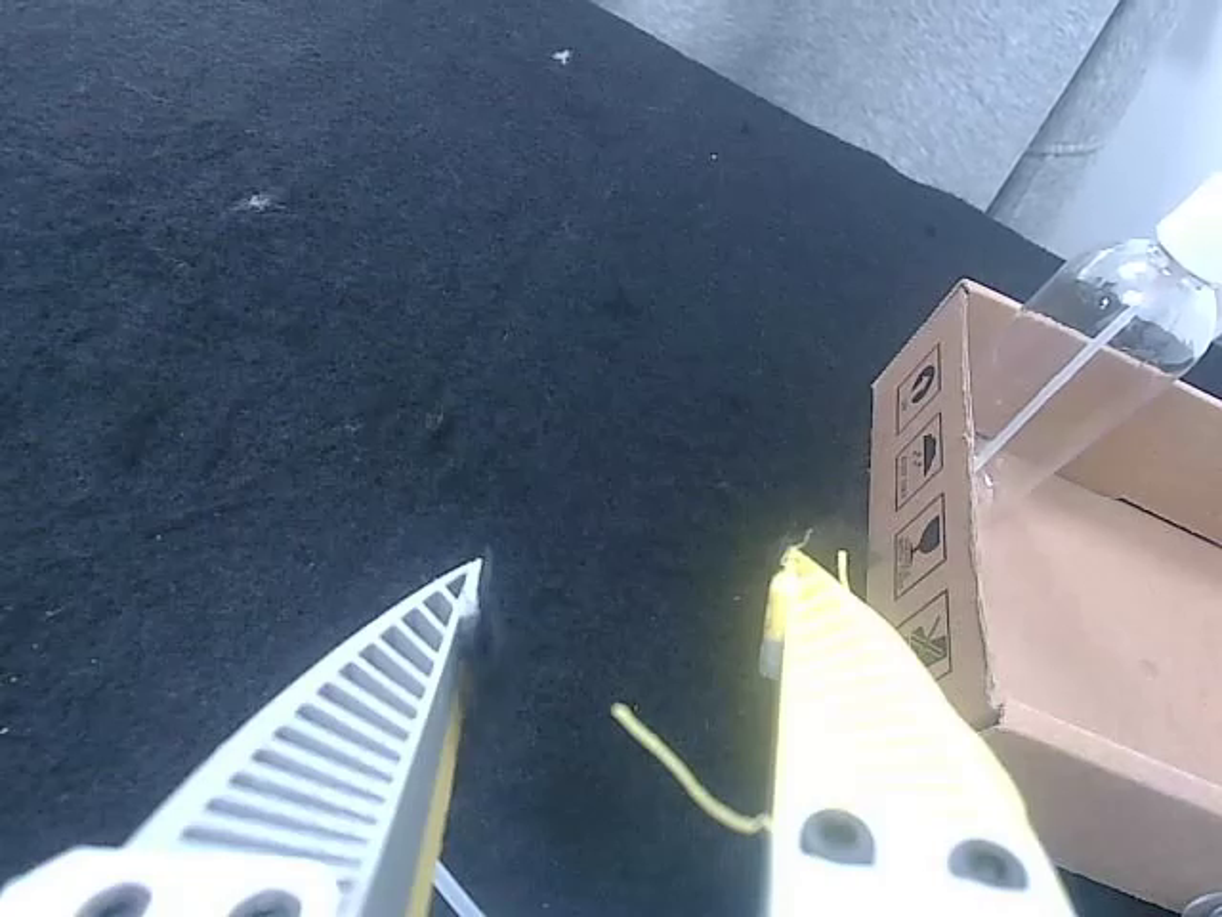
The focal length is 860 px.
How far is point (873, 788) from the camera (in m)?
0.08
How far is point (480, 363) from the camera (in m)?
0.28
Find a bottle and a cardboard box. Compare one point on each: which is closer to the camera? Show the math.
Bottle: pixel (1135, 304), depth: about 23.5 cm
Cardboard box: pixel (1062, 619), depth: about 28.3 cm
Comparison: 23.5 < 28.3
Answer: bottle
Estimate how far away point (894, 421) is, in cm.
30.4
